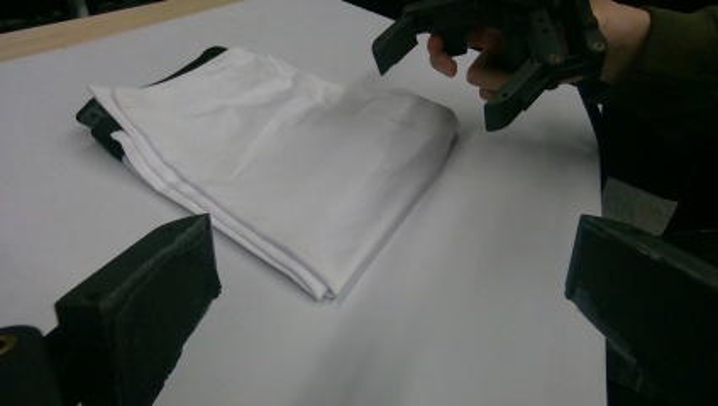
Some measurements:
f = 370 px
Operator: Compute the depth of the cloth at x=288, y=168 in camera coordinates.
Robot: 0.278 meters
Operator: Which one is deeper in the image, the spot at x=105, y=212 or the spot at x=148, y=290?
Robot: The spot at x=105, y=212
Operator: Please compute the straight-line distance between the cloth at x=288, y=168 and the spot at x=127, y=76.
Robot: 0.190 meters
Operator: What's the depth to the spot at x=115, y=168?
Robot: 0.253 meters
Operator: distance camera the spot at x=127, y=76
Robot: 0.333 meters
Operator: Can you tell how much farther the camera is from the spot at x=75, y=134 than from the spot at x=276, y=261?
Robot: 0.046 meters
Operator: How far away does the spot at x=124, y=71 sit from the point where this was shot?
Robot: 0.339 meters
